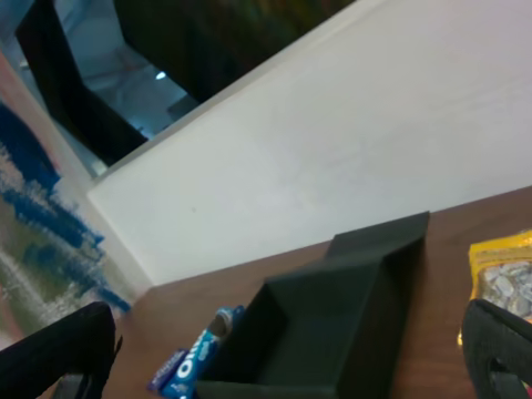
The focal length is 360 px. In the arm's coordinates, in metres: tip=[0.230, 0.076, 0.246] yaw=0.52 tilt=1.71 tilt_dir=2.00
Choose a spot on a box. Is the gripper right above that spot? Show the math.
Box: at (309, 348)
Going straight down, the gripper lands: below the picture
Error right in the picture: about -0.107 m
Error up in the picture: about 0.331 m
Picture right, in the arm's axes = (cos(yaw), sin(yaw)) = (cos(0.52), sin(0.52)) = (0.868, 0.497)
Picture up, in the arm's axes = (-sin(yaw), cos(yaw)) = (-0.497, 0.868)
Move = error right * picture right + error up * picture up = -0.107 * (0.868, 0.497) + 0.331 * (-0.497, 0.868) = (-0.257, 0.234) m
Target = tip + move = (0.230, 0.076) + (-0.257, 0.234) = (-0.027, 0.310) m
Length of the move = sqrt((-0.257)^2 + 0.234^2) = 0.348 m
Lined up (within 0.02 m)? 0.348 >= 0.02, so no
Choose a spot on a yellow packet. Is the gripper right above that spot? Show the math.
Yellow packet: at (523, 264)
Going straight down, the gripper lands: below the picture
Error right in the picture: about 0.159 m
Error up in the picture: about 0.262 m
Picture right, in the arm's axes = (cos(yaw), sin(yaw)) = (cos(0.52), sin(0.52)) = (0.868, 0.497)
Picture up, in the arm's axes = (-sin(yaw), cos(yaw)) = (-0.497, 0.868)
Move = error right * picture right + error up * picture up = 0.159 * (0.868, 0.497) + 0.262 * (-0.497, 0.868) = (0.008, 0.306) m
Target = tip + move = (0.230, 0.076) + (0.008, 0.306) = (0.238, 0.382) m
Length of the move = sqrt(0.008^2 + 0.306^2) = 0.306 m
Lined up (within 0.02 m)? 0.306 >= 0.02, so no
